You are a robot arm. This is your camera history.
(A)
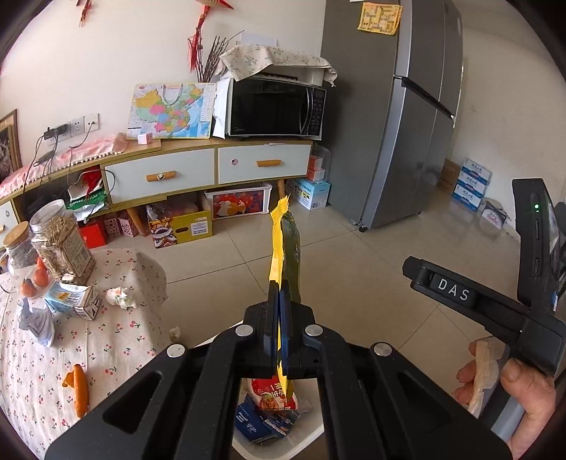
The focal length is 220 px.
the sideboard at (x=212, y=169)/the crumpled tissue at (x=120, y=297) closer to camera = The crumpled tissue
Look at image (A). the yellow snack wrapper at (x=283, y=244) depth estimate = 13 cm
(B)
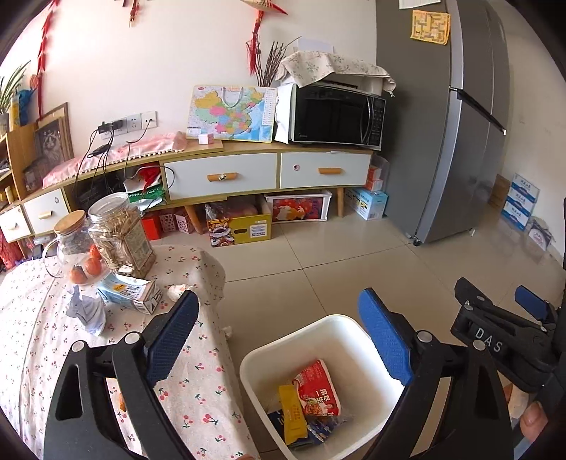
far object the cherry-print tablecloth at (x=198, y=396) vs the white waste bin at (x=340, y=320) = The white waste bin
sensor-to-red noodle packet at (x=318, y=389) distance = 40 cm
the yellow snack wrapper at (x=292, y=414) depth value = 33 cm
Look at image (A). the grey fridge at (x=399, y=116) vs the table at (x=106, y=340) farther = The grey fridge
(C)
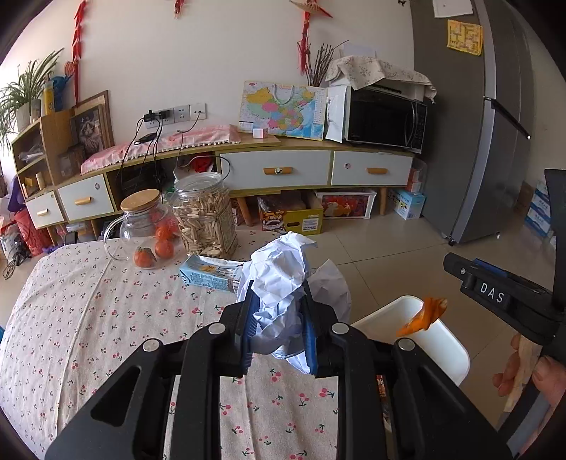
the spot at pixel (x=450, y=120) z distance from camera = 76 cm
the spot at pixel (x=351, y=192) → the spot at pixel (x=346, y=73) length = 60 cm
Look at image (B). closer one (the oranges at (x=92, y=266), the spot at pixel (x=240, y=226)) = The oranges at (x=92, y=266)
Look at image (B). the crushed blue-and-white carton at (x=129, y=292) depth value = 29 cm
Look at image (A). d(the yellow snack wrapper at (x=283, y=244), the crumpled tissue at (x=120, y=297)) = 30 cm
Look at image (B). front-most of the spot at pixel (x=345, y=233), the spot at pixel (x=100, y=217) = The spot at pixel (x=100, y=217)
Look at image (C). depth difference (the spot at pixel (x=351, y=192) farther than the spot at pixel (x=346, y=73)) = 42 cm
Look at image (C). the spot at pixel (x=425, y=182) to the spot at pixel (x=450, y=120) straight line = 42 cm
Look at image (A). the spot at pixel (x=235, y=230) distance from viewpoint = 102 cm
